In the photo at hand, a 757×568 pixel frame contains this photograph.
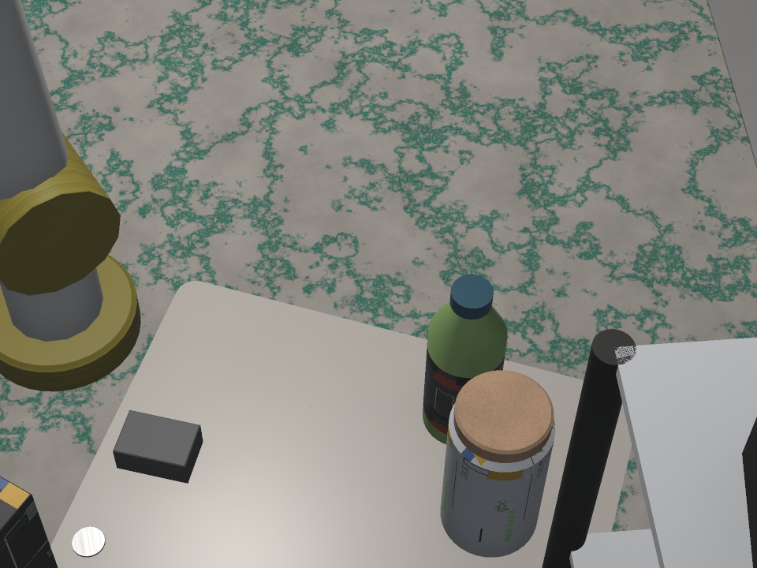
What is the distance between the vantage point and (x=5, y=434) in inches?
44.69

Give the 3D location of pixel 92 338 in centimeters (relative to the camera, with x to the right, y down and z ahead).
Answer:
(-22.5, 4.3, 114.9)

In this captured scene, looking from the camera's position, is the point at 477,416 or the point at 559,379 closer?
the point at 477,416

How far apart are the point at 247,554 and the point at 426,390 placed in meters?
0.181

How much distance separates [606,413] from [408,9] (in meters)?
0.784

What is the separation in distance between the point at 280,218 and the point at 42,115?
331 mm

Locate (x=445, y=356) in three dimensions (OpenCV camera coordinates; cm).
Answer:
(4.8, 5.2, 104.4)

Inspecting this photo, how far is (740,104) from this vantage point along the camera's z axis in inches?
87.90

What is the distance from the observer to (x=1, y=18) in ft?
2.935

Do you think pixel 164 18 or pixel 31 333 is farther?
pixel 164 18

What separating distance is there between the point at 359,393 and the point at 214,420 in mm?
117

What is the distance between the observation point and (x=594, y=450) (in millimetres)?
764

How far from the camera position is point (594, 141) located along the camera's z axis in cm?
133.3

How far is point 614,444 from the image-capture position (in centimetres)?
113.4

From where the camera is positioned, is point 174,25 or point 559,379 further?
point 174,25

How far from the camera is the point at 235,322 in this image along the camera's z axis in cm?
120.1

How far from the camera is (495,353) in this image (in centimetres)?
104.5
